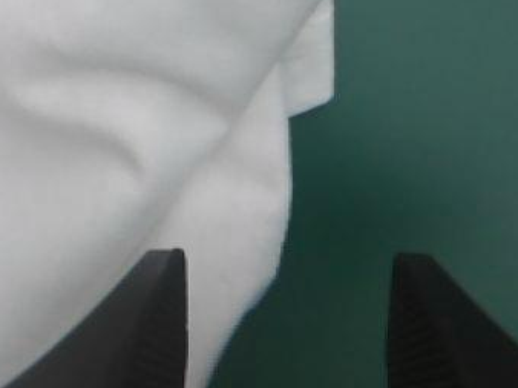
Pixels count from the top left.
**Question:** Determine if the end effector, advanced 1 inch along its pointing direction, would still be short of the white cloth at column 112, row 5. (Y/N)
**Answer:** Y

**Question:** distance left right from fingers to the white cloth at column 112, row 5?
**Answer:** It comes to 1.5 inches left.

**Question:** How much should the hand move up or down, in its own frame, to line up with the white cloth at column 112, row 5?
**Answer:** Move 1.4 inches up.

